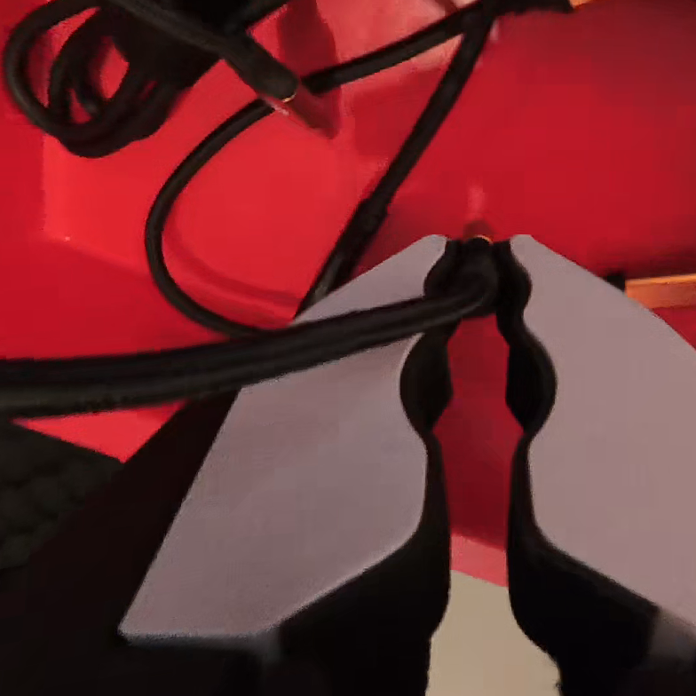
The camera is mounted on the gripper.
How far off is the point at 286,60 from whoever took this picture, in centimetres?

17.4 centimetres.

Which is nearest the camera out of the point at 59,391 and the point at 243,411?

The point at 59,391.

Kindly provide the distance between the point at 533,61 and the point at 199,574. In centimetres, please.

13.1 centimetres.

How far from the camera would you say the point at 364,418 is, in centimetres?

8.9 centimetres.

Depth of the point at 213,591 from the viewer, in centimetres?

7.3 centimetres.

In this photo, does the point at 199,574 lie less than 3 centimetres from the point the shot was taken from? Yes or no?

No.

